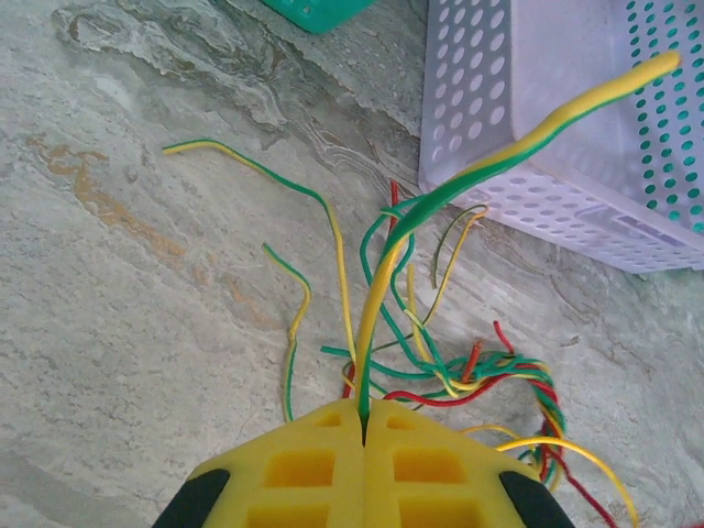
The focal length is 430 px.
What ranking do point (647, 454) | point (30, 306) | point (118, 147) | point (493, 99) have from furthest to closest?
point (647, 454) → point (493, 99) → point (118, 147) → point (30, 306)

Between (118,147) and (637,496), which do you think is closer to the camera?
(118,147)

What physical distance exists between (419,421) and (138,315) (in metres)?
0.14

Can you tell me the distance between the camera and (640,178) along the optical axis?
1.186 ft

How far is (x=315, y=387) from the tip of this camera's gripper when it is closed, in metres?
0.12

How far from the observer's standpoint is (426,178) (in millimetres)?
254

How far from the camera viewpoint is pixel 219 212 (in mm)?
197

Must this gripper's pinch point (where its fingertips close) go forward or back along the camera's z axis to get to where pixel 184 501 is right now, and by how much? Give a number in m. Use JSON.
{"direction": "back", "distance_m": 0.036}

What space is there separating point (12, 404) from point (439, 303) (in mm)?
200

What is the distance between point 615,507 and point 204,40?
39.0 centimetres

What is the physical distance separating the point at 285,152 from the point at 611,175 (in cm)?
30.1

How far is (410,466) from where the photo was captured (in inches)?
2.82

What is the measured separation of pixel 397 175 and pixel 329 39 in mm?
89

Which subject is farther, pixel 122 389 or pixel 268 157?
pixel 268 157

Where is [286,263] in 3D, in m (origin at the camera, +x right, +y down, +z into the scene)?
(-0.034, -0.001, 0.210)

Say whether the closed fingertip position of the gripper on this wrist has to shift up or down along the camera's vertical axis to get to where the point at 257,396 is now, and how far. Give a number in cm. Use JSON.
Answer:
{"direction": "down", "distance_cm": 2.3}

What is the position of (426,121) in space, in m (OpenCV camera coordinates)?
(0.042, -0.088, 0.265)

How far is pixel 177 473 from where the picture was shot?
6.63 inches

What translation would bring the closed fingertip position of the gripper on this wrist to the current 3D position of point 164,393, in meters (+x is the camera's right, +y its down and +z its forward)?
(-0.078, 0.016, 0.079)

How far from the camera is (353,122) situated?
0.25 metres

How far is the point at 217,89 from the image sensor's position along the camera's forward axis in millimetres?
209

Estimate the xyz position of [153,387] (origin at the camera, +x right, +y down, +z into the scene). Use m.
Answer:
(-0.081, 0.049, 0.170)

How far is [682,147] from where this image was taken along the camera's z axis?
1.117 ft

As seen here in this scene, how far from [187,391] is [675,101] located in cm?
42.8

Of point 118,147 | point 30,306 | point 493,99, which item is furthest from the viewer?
point 493,99

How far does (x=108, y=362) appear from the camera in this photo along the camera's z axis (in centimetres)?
16.4
